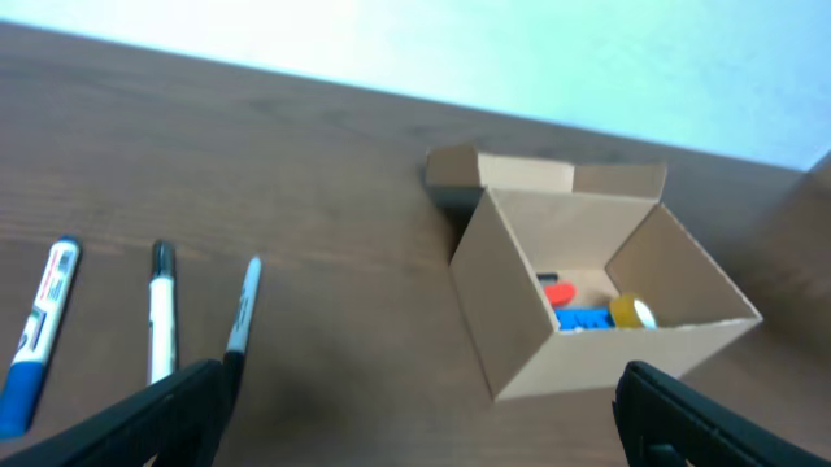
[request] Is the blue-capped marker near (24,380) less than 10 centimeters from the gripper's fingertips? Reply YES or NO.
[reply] NO
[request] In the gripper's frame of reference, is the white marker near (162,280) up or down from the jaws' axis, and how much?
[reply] 9.0 centimeters down
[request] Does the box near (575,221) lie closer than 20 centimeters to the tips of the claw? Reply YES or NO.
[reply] NO
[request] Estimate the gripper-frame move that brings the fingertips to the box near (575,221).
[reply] 15.0 centimeters to the right, 9.3 centimeters down, 29.5 centimeters forward
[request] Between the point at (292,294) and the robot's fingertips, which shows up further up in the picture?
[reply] the point at (292,294)
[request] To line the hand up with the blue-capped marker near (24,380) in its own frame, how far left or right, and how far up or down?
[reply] 22.2 centimeters to the left, 10.6 centimeters down
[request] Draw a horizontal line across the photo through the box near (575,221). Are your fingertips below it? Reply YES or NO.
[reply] YES
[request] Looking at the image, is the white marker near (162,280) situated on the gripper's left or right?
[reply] left
